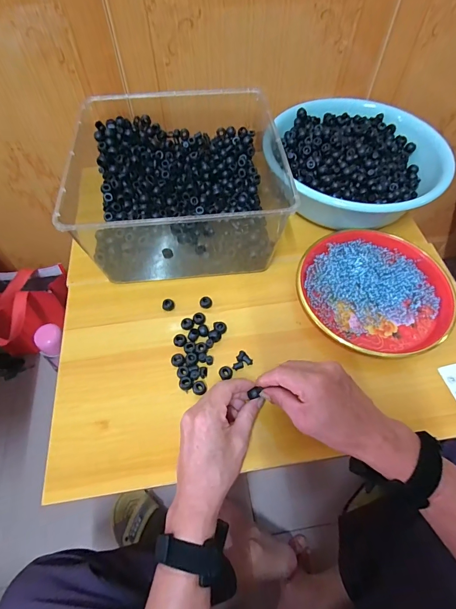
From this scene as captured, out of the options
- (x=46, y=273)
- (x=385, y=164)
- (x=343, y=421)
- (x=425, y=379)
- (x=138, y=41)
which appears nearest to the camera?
(x=343, y=421)

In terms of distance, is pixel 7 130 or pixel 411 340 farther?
pixel 7 130

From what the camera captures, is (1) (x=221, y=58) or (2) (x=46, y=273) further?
(2) (x=46, y=273)

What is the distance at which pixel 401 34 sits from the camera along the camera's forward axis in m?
0.534

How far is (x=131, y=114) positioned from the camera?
57.3cm

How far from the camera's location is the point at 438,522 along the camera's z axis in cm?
30.9

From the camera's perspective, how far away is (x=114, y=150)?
21.16 inches

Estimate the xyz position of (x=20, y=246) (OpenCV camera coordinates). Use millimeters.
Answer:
(-475, -134, 774)

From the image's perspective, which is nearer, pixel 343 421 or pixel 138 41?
pixel 343 421

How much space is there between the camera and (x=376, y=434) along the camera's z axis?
1.053 feet

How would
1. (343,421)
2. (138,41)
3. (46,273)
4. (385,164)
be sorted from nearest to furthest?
(343,421)
(138,41)
(385,164)
(46,273)

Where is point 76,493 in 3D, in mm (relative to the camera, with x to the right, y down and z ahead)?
(-170, 212, 379)

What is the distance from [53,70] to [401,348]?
64.1cm

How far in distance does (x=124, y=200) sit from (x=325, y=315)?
0.357m

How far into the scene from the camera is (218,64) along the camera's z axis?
538mm

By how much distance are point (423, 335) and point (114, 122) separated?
56.3 centimetres

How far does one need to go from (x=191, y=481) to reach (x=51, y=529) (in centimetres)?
64.1

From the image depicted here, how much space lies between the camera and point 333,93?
1.964ft

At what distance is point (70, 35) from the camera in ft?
1.539

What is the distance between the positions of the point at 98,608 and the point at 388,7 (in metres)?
0.930

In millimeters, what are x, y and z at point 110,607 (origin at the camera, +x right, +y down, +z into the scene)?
(-156, 400, 446)

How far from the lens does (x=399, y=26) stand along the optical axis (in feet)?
1.722

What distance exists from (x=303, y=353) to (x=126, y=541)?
56.2 centimetres
